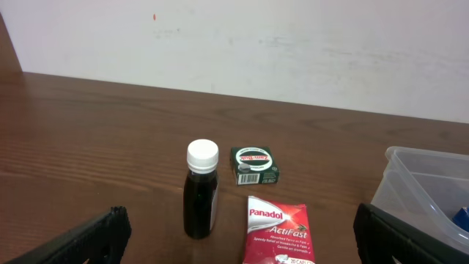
- To bring the bottle to the container near 422,193, should the robot move it toward the left or the right side of the image?
- right
- Could you work out how the bottle near 201,186 must move to reach the packet near 279,244, in terms of the camera's left/right, up/down and forward/back?
- right: 3 in, down: 2 in, forward: 0 in
- Down or up in the picture: which way must the container near 422,193 go to end up at the packet?
- down
